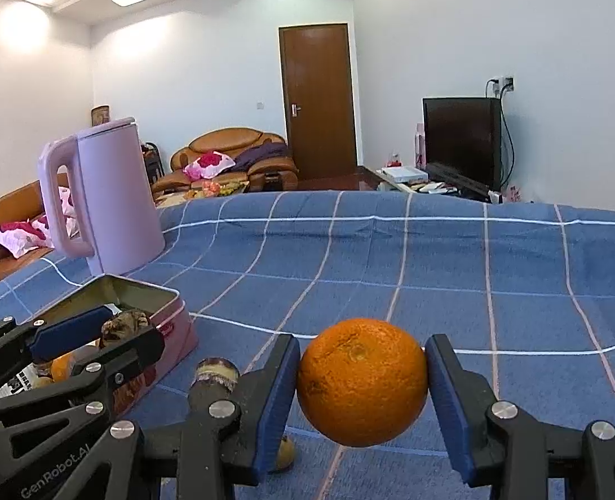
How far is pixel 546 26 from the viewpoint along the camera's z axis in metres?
0.937

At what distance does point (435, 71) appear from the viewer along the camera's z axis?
2.021 m

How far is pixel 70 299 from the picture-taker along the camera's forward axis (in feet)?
1.002

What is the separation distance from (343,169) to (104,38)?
3.898 m

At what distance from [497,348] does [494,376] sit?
3.2 cm

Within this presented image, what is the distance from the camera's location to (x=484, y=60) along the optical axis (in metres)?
1.452

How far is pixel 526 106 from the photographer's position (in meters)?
1.231

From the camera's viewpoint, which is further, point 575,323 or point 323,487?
point 575,323

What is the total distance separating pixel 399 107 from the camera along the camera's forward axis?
281.3 centimetres

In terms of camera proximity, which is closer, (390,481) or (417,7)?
(390,481)

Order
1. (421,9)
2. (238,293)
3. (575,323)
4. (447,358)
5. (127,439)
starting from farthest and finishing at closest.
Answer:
1. (421,9)
2. (238,293)
3. (575,323)
4. (447,358)
5. (127,439)

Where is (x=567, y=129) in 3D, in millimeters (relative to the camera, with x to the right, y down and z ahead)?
(992, -484, 1006)

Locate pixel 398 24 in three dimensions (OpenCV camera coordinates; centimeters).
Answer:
(71.0, -194.8, 244.6)

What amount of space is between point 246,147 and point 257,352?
3778 millimetres

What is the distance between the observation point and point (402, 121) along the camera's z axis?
280.3cm

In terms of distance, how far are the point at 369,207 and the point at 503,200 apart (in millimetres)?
1181

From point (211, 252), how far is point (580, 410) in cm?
44.4

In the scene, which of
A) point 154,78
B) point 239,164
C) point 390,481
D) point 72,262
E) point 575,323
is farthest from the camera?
point 154,78

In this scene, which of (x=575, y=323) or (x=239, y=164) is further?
(x=239, y=164)

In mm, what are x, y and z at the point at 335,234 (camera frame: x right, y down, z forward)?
(32, -18, 403)

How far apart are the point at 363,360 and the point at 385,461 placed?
4.10 inches

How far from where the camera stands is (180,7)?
11.355 feet

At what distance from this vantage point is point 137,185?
0.462 metres
